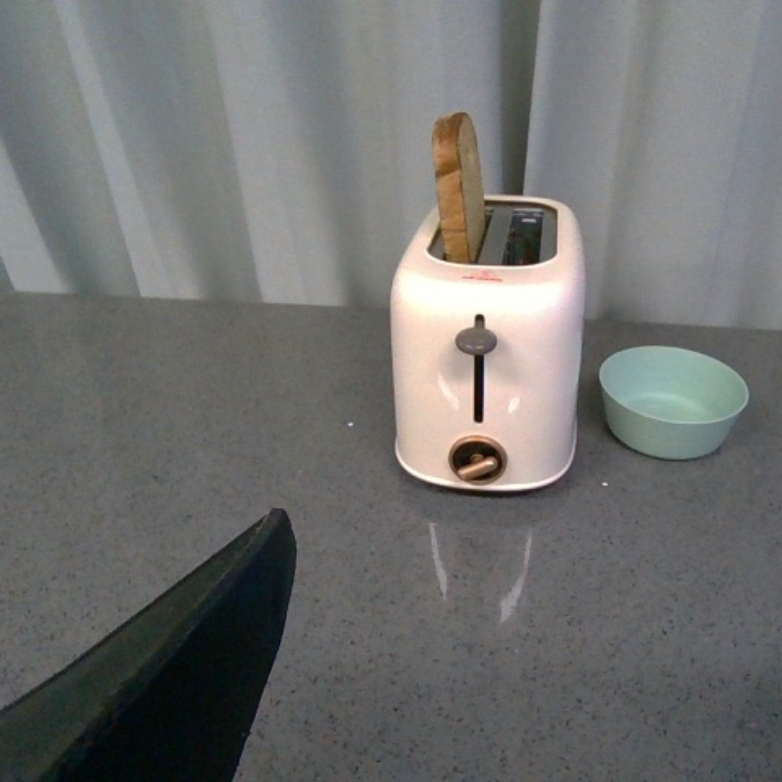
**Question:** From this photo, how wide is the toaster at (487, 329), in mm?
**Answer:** I'd put it at 122 millimeters.

